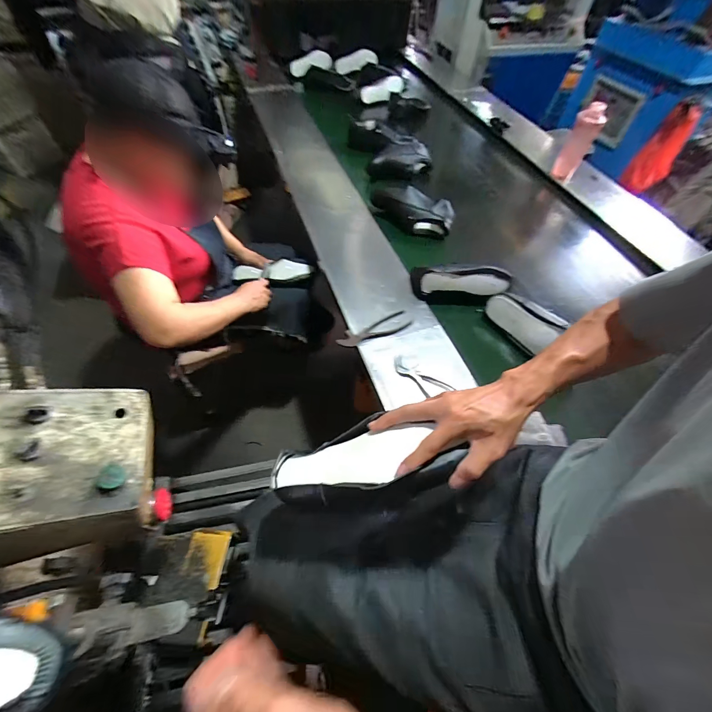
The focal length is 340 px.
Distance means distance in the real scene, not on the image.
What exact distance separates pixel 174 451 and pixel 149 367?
387 mm

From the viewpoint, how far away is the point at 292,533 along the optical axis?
52.4 cm

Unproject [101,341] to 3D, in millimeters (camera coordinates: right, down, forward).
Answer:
(-1026, -59, 1359)

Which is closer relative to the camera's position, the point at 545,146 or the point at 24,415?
the point at 24,415

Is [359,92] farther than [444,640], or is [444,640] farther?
[359,92]

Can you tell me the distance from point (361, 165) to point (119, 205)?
32.57 inches

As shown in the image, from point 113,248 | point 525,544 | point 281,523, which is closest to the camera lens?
point 525,544

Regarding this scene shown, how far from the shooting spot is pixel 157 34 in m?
1.289

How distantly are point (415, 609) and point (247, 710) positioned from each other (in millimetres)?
239

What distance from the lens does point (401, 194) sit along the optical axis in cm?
108.5

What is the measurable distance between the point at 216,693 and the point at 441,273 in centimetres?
85.7

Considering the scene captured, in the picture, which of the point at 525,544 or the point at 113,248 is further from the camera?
the point at 113,248

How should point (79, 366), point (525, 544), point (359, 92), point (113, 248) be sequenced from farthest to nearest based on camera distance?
point (359, 92) → point (79, 366) → point (113, 248) → point (525, 544)

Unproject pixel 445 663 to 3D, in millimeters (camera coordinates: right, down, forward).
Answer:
(108, 373, 408)

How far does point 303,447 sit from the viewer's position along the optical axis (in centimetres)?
138.1

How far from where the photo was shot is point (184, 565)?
2.692 feet

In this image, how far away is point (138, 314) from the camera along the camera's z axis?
0.748 metres

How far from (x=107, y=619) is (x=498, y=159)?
196.3 centimetres

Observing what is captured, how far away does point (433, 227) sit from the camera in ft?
3.663

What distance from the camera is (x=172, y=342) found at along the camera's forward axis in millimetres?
763

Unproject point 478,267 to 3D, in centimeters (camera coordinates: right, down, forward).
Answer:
(32.4, -23.3, 89.4)

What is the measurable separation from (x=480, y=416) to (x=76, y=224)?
937 millimetres

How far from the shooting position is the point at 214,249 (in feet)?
3.241
